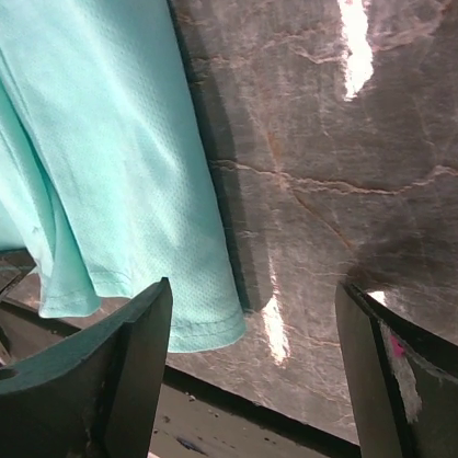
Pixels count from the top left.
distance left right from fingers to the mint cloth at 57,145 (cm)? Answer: 8.5 centimeters left
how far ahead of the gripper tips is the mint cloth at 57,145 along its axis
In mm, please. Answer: Approximately 68 millimeters
